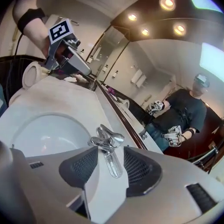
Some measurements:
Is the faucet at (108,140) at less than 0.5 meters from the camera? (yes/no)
yes
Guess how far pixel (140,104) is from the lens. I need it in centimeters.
181.2
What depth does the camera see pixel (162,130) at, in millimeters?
661
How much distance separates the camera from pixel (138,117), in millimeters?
1845
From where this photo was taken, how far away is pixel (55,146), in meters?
0.180
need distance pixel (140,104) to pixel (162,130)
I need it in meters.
1.254
